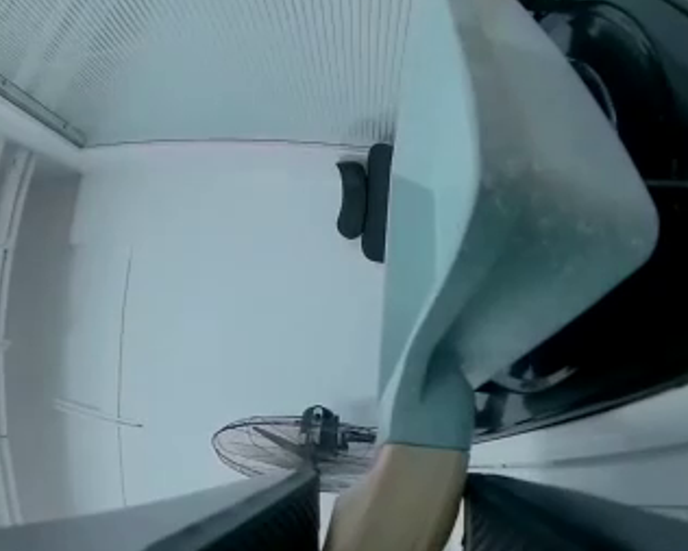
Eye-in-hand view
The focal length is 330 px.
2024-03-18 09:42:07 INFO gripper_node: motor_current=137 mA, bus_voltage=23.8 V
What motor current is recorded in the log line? The recorded motor current is 137 mA.
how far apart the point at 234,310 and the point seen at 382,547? around 1.47 m
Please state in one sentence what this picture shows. The picture shows a gripper holding a pale blue-green spatula by its wooden handle, with a glossy black surface and a white-walled room behind it.
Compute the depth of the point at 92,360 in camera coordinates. around 1.47 m
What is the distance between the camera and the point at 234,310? around 1.44 m
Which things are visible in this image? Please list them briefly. Spatula, gripper fingers, fan, glossy black surface, two dark rounded objects, white wall.
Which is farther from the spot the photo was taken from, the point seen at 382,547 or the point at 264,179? the point at 264,179
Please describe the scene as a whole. A spatula with a pale blue-green head and a wooden handle is held between dark gripper fingers in the foreground. The view appears rotated, with a glossy black surface on the right and a white wall behind. A fan with a wire guard and two dark rounded objects can also be seen in the background.
